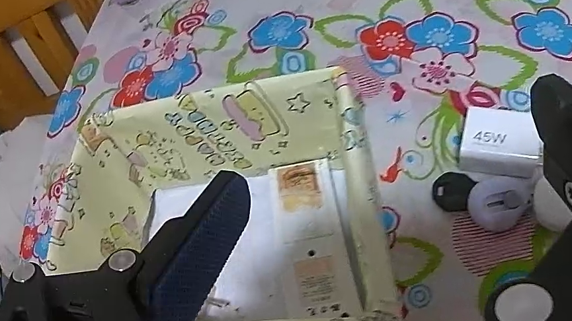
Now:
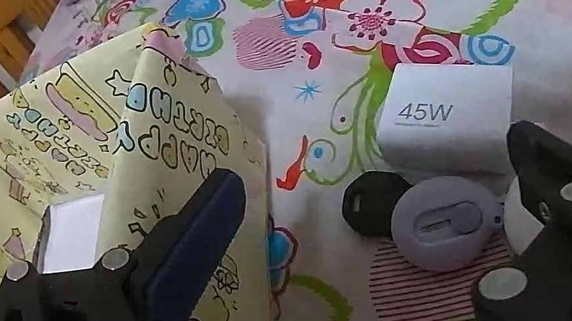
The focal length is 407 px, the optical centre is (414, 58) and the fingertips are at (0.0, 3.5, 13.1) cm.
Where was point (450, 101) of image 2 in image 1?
[505, 132]
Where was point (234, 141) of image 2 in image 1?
[368, 147]
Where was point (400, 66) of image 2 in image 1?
[470, 108]
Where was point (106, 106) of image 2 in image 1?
[278, 116]
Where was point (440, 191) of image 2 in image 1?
[497, 185]
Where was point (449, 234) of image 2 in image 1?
[503, 208]
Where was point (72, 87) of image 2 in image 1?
[252, 101]
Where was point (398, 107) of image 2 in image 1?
[472, 133]
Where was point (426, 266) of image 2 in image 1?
[490, 228]
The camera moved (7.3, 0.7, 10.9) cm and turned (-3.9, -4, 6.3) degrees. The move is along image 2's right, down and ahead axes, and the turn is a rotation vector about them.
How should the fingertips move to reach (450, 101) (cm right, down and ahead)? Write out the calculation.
In image 1: (505, 132)
Lens distortion: small
Without the rotation = (505, 132) rotated by (3.9, 4, -6.3) degrees = (541, 93)
Disparity in x = 541 - 450 = 91 px
Pixels from centre = 541 - 414 = 127 px
Depth = (focal length * move right - pixels from centre * move ahead) / disparity = (407 * 7.3 - 127 * 10.9) / 91 = (2971.1 - 1384.3) / 91 = 1586.8 / 91 = 17.4 cm
Right of the camera = (x - centre x) * depth / focal length = (450 - 414) * 17.4 / 407 = 1.5 cm
Down from the camera = (y - centre y) * depth / focal length = (101 - 58) * 17.4 / 407 = 1.8 cm
Offset = (right, down, depth) - fingertips = (1.5, 1.8, 17.4) - (0.0, 3.5, 13.1) = (1.5, -1.7, 4.3) cm
Would the fingertips close on that exact spot? no
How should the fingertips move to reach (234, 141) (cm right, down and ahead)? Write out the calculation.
In image 1: (368, 147)
Lens distortion: too large to triangulate
Estimated depth ≈ 16.6 cm
Right of the camera ≈ -8.0 cm
Down from the camera ≈ 3.7 cm
Offset = (right, down, depth) - fingertips = (-8.0, 3.7, 16.6) - (0.0, 3.5, 13.1) = (-8.0, 0.2, 3.5) cm
Would the fingertips close on that exact spot? no
